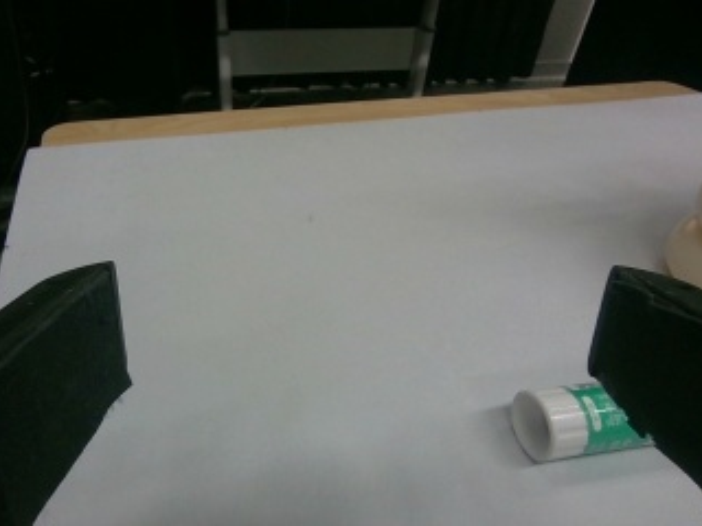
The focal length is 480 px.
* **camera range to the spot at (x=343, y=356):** 217 mm
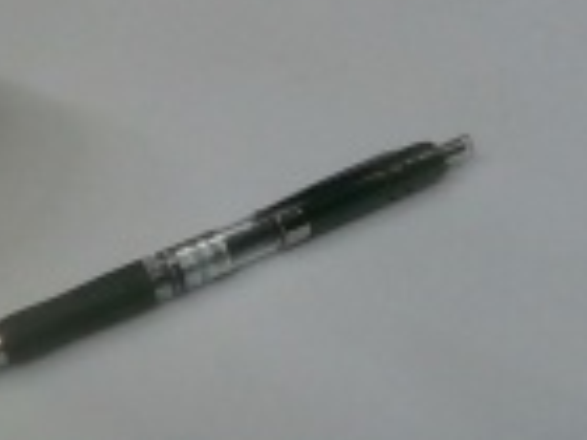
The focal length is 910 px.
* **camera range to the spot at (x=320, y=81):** 292 mm
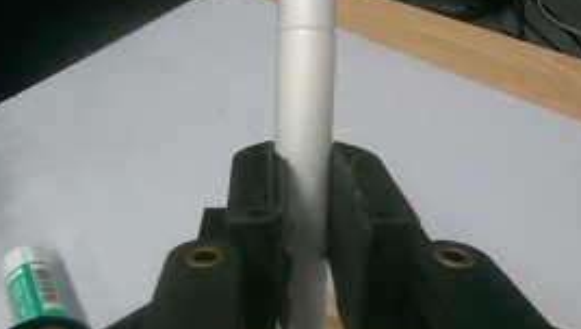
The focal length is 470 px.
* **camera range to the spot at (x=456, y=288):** 66 mm
